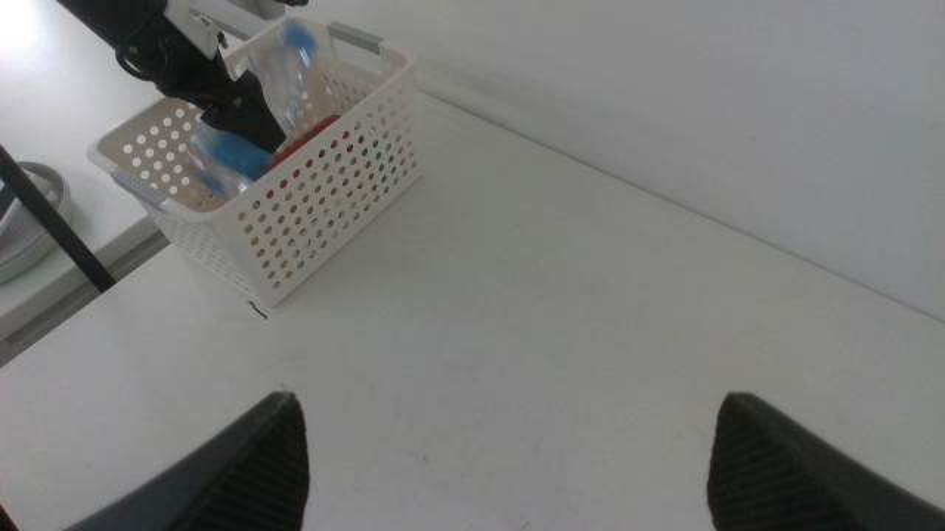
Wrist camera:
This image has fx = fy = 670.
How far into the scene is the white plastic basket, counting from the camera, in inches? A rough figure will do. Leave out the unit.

23

